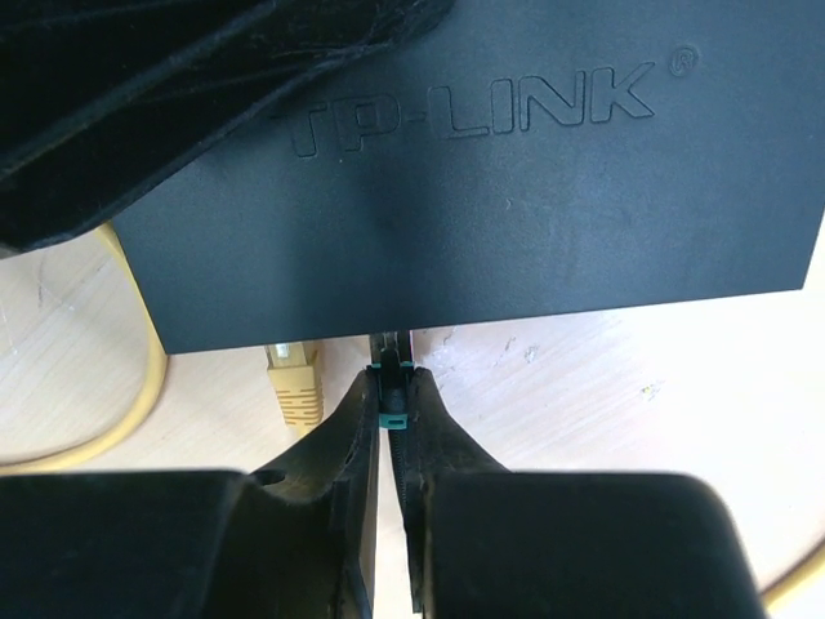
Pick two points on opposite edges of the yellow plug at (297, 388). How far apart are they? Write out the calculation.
True size: about 1.3 cm
Opposite edges: (274, 391), (322, 386)
Apparent size = sqrt((322 - 274)^2 + (391 - 386)^2) = 48 px
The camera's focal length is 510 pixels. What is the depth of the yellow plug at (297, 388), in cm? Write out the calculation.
Depth = focal length * true size / apparent size = 510 * 1.3 / 48 = 13.8 cm
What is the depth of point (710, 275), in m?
0.114
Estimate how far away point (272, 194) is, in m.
0.104
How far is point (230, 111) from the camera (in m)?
0.079
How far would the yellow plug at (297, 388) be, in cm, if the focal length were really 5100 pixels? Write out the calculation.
Depth = focal length * true size / apparent size = 5100 * 1.3 / 48 = 138.1 cm
